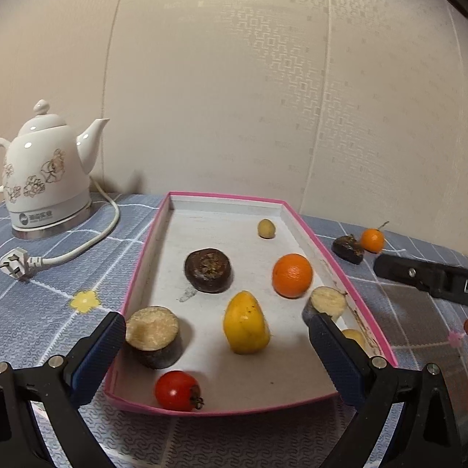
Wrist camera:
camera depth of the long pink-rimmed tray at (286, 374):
0.131 meters.
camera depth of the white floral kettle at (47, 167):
0.210 meters.
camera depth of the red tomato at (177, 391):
0.095 meters.
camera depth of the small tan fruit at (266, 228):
0.282 meters.
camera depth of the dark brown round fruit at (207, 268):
0.192 meters.
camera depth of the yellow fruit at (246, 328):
0.139 meters.
